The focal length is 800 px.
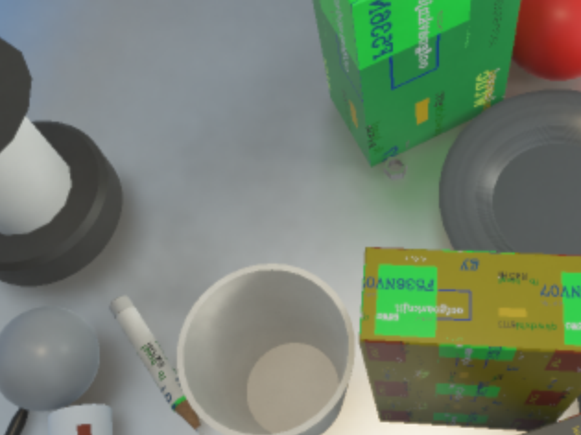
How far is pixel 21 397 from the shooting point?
430 mm

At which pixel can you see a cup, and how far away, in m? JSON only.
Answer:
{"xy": [268, 354], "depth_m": 0.459}

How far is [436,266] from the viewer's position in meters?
0.295

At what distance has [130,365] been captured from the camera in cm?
47.3

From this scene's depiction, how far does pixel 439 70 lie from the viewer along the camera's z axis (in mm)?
437

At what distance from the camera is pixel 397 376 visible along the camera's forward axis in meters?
0.334

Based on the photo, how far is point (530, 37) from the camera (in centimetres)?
46.4
